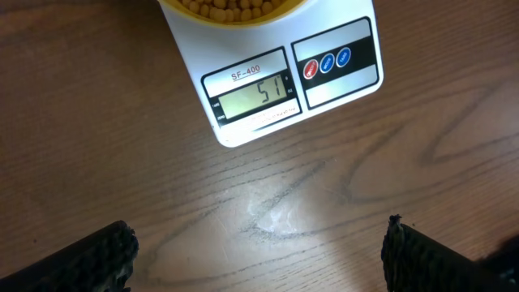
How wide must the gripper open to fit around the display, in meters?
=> 0.018 meters.
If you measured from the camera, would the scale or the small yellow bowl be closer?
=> The small yellow bowl.
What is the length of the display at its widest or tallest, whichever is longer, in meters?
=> 0.051 meters.
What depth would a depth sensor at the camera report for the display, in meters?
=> 0.207 meters.
